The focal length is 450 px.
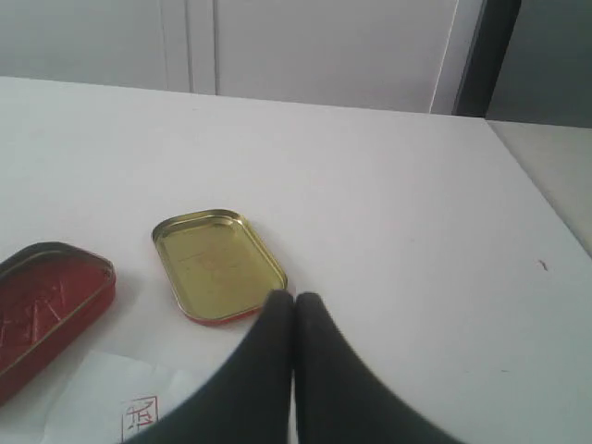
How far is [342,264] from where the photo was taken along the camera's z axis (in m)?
0.412

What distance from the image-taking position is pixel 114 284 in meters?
0.355

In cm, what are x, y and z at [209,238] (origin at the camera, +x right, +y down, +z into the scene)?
(-8.1, 3.4, 43.0)

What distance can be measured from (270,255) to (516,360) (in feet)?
0.675

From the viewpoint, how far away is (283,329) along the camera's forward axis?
92 millimetres

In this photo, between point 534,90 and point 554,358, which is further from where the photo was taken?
point 534,90

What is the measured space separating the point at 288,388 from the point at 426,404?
0.803 ft

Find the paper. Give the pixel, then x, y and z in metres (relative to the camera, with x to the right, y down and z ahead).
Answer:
[121, 408], at (-0.107, 0.128, 0.285)

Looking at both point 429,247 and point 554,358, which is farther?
point 429,247

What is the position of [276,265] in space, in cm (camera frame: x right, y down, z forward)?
(-1.6, 5.5, 39.2)

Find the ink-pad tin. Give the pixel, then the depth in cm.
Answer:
(47, 303), 33.5 cm

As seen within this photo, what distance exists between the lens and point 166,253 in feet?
1.340

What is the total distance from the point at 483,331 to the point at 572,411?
0.075 meters

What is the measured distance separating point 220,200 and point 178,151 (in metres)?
0.128

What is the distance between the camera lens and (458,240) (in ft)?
1.472

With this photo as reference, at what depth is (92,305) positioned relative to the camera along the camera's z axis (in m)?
0.337

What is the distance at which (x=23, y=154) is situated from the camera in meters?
0.549

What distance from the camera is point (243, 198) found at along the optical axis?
49.7 cm

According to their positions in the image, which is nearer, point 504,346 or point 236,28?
point 504,346
